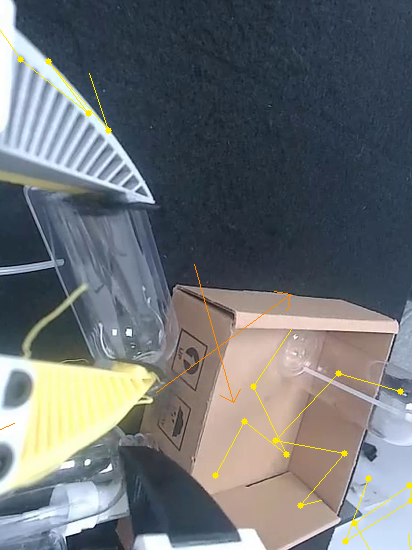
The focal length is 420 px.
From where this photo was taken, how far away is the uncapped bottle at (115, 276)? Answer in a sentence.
It's roughly 17.9 cm from the lens.
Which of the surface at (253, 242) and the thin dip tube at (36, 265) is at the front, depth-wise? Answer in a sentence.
It's the thin dip tube at (36, 265).
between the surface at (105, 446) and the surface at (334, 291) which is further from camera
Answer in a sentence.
The surface at (334, 291) is deeper.
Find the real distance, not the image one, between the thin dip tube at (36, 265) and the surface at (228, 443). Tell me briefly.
~18.5 cm
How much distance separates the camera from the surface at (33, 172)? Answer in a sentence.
I'd say 8.8 cm.
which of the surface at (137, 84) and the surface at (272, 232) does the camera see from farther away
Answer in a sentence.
The surface at (272, 232) is more distant.
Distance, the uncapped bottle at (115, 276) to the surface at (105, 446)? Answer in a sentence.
The distance is about 8.0 cm.
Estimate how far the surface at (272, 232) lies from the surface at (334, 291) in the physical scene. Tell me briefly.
Approximately 8.8 cm.
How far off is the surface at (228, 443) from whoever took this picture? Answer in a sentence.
That's 29.7 cm.
